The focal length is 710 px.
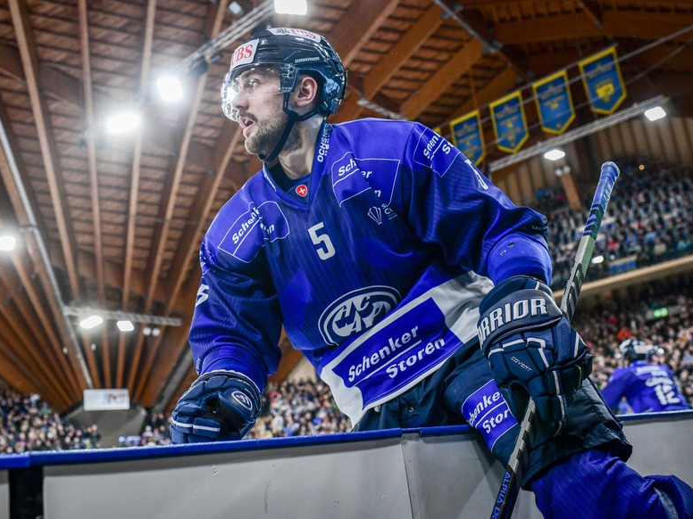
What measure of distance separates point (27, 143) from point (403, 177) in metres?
13.1

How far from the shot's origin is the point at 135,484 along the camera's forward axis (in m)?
1.02

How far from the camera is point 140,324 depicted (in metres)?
21.2

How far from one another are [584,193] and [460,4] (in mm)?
8903

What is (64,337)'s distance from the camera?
1988 centimetres

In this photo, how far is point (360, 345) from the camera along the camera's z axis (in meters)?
1.88

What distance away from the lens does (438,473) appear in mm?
1421

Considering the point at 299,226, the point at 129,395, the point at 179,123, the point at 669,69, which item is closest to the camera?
the point at 299,226

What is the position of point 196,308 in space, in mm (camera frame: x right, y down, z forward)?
(-444, 144, 2079)

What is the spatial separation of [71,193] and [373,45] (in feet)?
22.6

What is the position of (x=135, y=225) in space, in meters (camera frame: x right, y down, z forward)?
(-4.87, -0.79, 16.23)

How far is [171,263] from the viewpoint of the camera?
18720 millimetres

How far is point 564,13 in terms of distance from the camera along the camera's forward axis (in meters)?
14.4

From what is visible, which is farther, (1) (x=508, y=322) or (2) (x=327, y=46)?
(2) (x=327, y=46)

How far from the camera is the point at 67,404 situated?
24891 millimetres

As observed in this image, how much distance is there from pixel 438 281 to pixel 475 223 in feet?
0.67

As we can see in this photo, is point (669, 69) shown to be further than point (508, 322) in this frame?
Yes

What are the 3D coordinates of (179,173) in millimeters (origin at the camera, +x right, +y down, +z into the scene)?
(-3244, -1670, 13654)

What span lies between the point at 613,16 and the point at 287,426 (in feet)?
36.6

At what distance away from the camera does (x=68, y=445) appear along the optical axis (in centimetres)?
1614

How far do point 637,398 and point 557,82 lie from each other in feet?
29.3

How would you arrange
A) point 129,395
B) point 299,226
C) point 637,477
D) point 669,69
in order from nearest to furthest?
1. point 637,477
2. point 299,226
3. point 669,69
4. point 129,395

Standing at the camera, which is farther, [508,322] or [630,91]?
[630,91]
